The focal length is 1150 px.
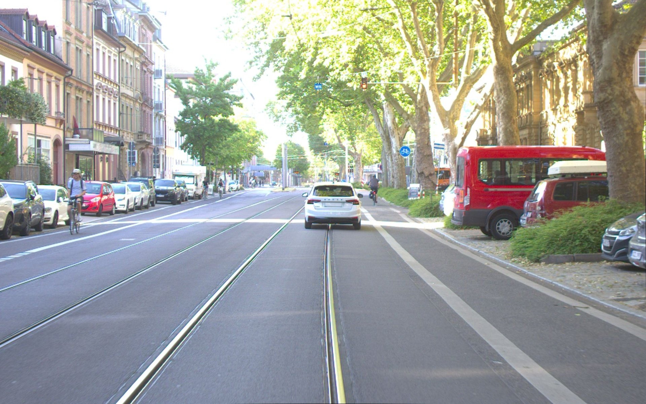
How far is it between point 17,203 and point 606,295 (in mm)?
20210

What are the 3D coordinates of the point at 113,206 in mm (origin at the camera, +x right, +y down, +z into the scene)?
(-9224, 373, 51182)

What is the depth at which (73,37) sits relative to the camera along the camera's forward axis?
237ft

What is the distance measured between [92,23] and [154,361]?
71.6 m

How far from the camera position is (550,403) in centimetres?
811

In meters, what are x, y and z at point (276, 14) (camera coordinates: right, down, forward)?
(-2.54, -10.43, 65.99)

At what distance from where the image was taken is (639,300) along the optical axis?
614 inches

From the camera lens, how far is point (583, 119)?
73.9 meters

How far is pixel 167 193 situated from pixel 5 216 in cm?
4580

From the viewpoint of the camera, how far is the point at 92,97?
78724mm

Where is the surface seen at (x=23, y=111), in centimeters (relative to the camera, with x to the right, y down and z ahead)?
(-1375, -394, 5322)

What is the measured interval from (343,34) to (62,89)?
20.9 m

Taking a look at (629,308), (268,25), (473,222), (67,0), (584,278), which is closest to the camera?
(629,308)

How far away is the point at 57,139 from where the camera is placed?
67.7m

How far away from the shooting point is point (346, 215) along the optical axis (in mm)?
33896

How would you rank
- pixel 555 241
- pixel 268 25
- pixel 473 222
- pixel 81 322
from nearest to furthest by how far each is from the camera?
1. pixel 81 322
2. pixel 555 241
3. pixel 473 222
4. pixel 268 25

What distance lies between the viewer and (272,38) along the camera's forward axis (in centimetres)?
6638

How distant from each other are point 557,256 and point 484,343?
11.2 metres

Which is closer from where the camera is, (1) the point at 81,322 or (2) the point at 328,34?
(1) the point at 81,322

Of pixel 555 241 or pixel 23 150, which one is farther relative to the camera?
pixel 23 150

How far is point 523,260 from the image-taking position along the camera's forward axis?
76.4 feet

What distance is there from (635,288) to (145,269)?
782 cm

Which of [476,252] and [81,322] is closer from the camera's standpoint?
[81,322]
